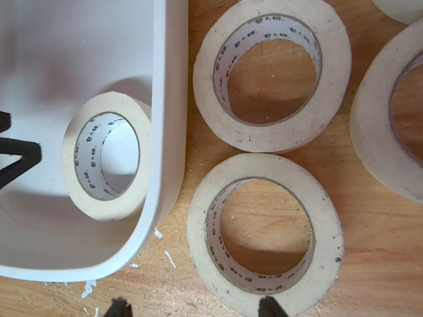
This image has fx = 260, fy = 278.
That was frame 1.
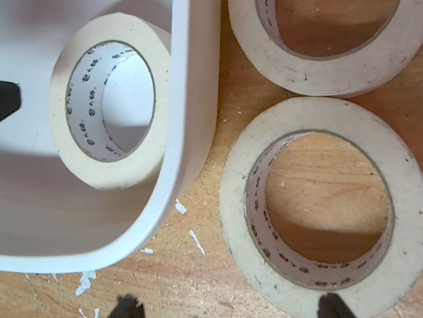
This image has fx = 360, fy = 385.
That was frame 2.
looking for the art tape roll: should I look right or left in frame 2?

right

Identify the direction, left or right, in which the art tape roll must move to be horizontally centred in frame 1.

left

